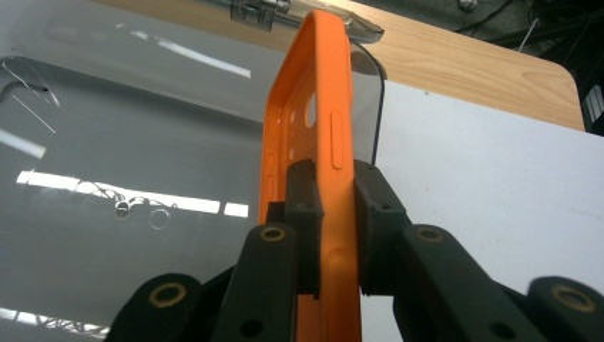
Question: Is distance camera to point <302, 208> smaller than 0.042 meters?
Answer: Nope

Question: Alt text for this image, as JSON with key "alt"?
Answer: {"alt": "Black gripper fingers holding an orange phone case on edge above a table and a clear, shiny panel"}

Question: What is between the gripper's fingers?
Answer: An orange phone case is between the black gripper fingers.

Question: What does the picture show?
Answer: A black two-fingered gripper holds an orange phone case upright over a white and wood-toned surface, with a glossy transparent panel on the left.

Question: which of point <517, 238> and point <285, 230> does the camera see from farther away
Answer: That's point <517, 238>.

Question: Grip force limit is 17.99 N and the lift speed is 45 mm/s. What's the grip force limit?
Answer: 17.99 N

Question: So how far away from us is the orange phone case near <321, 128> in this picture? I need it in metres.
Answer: 0.097 meters from the camera.

